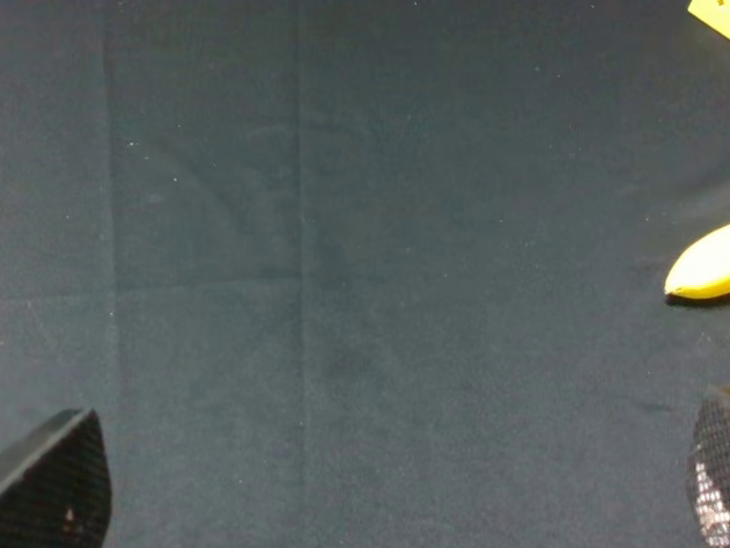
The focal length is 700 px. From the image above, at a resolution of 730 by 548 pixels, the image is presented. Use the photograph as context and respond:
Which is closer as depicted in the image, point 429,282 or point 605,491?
point 605,491

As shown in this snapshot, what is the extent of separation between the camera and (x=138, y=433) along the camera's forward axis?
0.353m

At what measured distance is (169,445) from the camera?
0.350m

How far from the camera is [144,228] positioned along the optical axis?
1.355ft

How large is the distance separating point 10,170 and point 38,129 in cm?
3.4

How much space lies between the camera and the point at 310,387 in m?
0.365

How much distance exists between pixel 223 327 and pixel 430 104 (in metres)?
0.201

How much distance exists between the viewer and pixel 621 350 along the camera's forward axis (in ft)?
1.230

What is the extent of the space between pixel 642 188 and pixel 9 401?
37.4 centimetres

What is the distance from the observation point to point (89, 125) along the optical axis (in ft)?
1.480

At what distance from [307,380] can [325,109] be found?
0.616 feet

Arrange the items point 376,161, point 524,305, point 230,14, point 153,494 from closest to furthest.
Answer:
1. point 153,494
2. point 524,305
3. point 376,161
4. point 230,14

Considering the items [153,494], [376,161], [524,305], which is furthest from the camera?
[376,161]

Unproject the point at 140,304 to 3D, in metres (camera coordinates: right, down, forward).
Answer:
(-0.123, 0.017, 0.389)

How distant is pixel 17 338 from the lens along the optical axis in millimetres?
378

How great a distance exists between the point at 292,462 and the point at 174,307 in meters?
0.110

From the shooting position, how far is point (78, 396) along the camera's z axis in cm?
36.2

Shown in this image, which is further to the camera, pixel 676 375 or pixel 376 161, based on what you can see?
pixel 376 161

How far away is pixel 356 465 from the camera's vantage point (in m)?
0.345

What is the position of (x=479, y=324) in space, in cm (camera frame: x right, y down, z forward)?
(6.3, 2.8, 38.3)

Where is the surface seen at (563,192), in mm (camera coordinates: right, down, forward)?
(121, -49, 426)

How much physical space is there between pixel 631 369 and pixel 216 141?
27.9cm

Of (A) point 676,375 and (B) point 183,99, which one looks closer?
(A) point 676,375
